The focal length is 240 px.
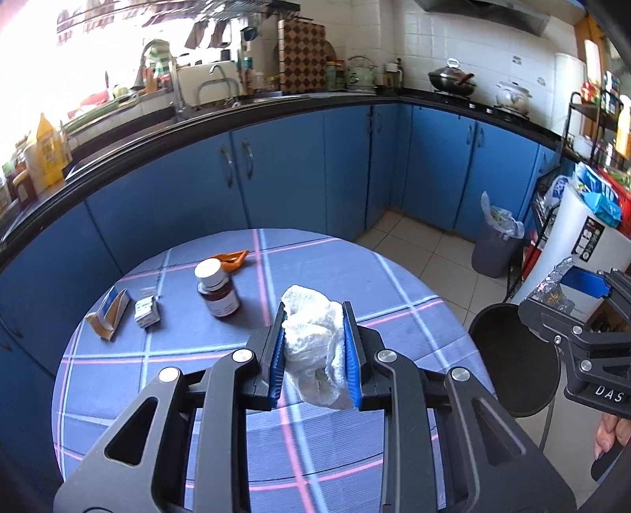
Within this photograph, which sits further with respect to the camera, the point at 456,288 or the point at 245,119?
the point at 456,288

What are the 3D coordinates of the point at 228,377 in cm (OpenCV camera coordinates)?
(-2.6, 3.8, 6.5)

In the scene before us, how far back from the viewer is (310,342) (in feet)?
0.302

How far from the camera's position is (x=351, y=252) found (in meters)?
0.362

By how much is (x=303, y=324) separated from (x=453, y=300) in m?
1.145

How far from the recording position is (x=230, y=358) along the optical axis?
2.89 inches

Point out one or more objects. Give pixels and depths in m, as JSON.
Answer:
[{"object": "blue checked tablecloth", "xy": [355, 276], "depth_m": 0.325}, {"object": "crumpled white paper tissue", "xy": [316, 347], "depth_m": 0.091}]

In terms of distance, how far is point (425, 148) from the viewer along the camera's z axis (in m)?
1.201

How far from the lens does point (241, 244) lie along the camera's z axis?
0.388 metres

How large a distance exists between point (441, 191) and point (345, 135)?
75.2cm

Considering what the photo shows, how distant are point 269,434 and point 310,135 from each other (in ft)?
2.584

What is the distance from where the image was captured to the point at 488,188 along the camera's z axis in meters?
1.069

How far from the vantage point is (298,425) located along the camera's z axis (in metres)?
0.182

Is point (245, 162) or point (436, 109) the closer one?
point (245, 162)

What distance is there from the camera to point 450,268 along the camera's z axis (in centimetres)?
117.4

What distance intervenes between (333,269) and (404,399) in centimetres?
28.2

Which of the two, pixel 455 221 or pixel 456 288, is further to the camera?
pixel 455 221

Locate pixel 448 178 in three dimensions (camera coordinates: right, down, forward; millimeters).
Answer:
(769, -433, 1204)
